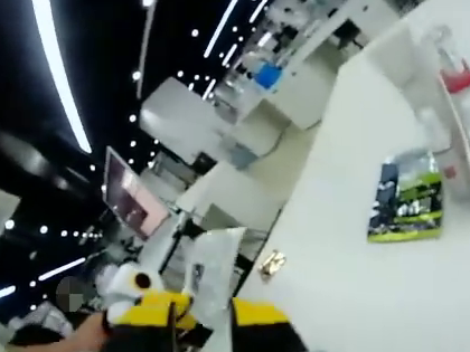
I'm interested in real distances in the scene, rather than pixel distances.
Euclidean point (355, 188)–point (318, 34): 8.9 feet
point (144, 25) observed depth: 8.7 feet
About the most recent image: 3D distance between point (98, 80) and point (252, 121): 8.1 feet
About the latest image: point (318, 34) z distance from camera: 7.6 feet
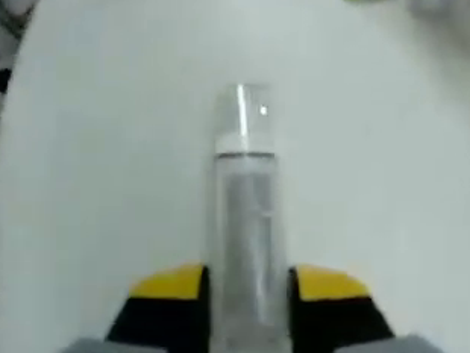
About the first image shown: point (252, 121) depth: 11.9 feet
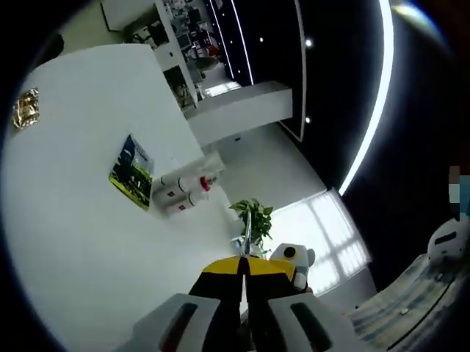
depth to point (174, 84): 7.8 feet
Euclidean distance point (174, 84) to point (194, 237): 10.2 feet
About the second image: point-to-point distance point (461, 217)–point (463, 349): 0.2 feet
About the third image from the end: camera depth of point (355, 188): 1.2 feet
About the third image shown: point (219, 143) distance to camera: 12.4 feet
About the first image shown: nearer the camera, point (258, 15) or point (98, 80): Point (98, 80)
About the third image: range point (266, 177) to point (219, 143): 5.1 feet
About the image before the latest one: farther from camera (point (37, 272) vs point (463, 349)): Point (37, 272)
